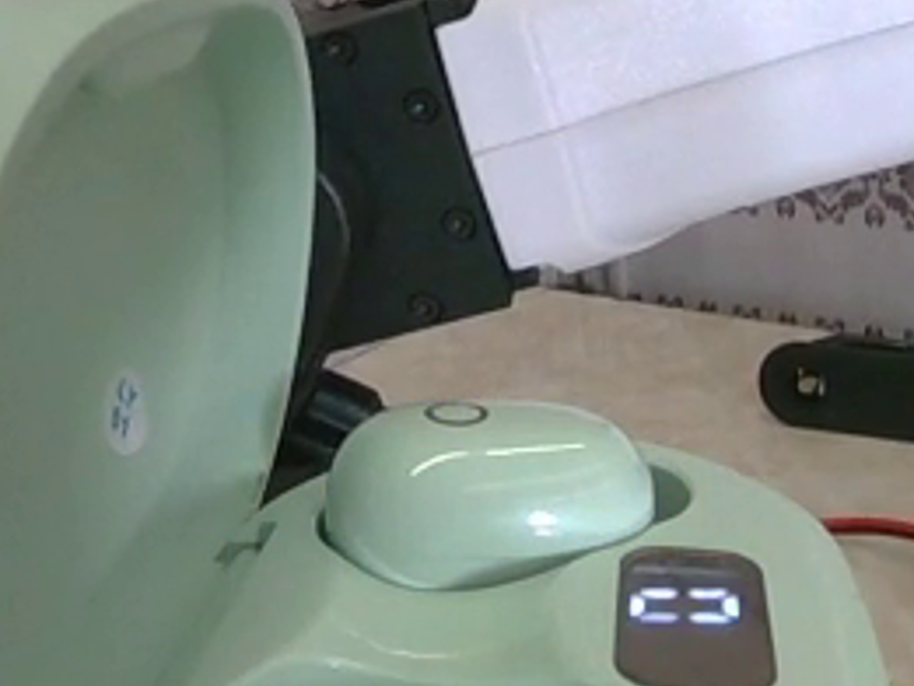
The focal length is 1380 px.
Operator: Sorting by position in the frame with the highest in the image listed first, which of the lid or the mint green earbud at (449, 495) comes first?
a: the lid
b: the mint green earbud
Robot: a
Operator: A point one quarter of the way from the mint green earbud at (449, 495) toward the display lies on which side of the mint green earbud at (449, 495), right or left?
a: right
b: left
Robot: a
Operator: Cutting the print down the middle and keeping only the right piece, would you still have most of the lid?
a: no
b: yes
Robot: a
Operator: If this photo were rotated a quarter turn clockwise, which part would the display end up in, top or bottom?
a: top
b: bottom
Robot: b
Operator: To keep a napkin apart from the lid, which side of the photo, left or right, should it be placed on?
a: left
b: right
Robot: b
